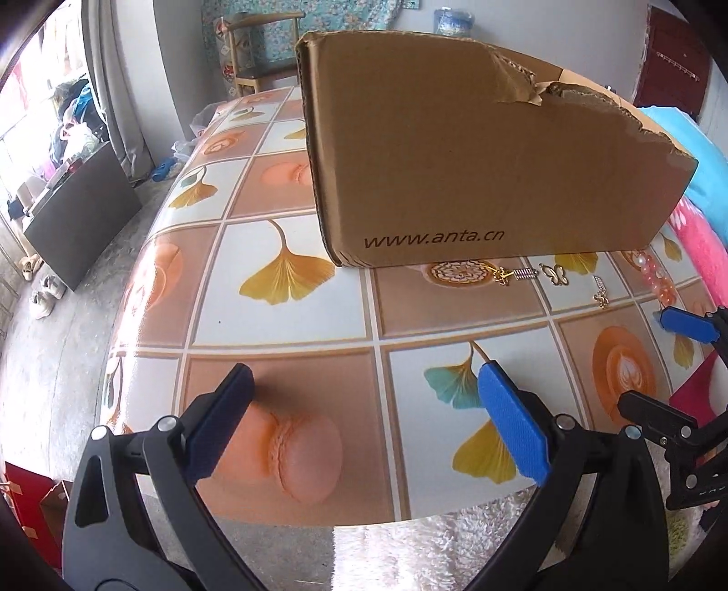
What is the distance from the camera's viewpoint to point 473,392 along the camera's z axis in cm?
10.9

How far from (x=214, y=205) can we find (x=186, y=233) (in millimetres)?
32

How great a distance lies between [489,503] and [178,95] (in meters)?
1.712

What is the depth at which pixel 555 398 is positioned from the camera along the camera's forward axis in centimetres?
10.3

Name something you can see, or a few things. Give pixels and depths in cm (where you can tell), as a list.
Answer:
- comb-like charm (601, 291): 13.9 cm
- butterfly charm (554, 274): 14.6 cm
- dark cabinet (78, 218)
- brown cardboard box (482, 155): 9.4 cm

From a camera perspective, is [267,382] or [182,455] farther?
[267,382]

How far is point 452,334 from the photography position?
0.412 feet

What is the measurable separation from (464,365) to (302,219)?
128mm

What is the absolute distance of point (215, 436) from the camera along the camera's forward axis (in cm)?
7.2

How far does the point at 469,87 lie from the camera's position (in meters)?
0.070

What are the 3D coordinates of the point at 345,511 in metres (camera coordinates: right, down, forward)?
(-0.008, 0.084, 0.081)

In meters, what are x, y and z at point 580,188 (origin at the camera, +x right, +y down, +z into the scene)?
(0.113, -0.053, 0.108)

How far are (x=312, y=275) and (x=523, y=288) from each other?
11.8 centimetres

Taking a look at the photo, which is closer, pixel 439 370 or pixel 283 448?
pixel 283 448

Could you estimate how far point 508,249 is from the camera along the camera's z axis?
14.6cm

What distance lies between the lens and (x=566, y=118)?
0.248ft

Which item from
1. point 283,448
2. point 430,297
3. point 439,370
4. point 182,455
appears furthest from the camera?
point 430,297

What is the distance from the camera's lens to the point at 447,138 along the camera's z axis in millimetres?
88
